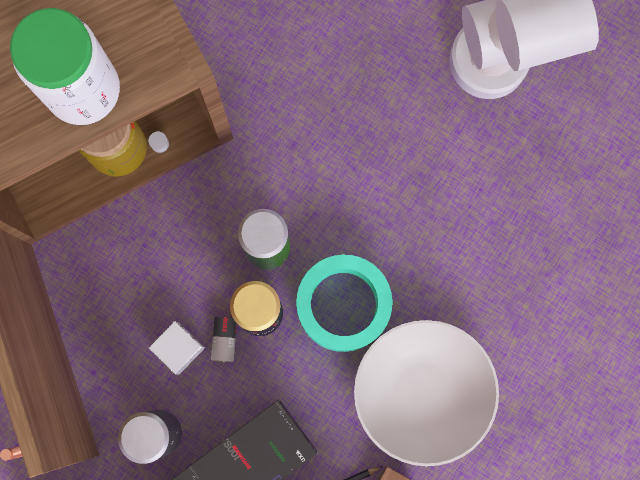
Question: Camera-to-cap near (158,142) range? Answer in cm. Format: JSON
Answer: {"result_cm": 139}

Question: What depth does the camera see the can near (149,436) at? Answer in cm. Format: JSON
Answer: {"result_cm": 125}

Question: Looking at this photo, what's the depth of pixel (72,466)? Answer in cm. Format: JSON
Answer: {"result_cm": 138}

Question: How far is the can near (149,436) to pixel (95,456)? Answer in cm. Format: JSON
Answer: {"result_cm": 13}

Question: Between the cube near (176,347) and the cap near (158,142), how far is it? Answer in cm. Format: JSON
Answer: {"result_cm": 24}

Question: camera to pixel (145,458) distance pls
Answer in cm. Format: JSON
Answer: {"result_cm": 125}

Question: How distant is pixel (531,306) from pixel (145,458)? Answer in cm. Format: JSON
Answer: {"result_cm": 48}

